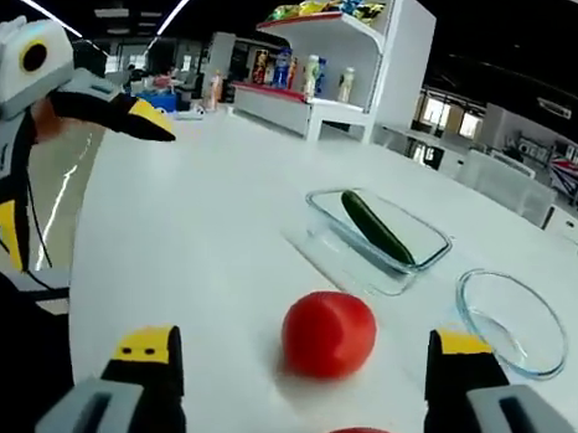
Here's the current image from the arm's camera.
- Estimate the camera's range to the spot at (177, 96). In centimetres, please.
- Depth: 111.7 centimetres.
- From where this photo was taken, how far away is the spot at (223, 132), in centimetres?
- That's 89.1 centimetres.
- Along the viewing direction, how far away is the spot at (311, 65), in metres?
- Estimated at 0.917 metres.
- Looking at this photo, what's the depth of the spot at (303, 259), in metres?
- Approximately 0.327 metres.
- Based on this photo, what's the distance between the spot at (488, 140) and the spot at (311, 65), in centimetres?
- I'd say 644.7 centimetres.
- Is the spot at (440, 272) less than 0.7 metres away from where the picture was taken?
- Yes
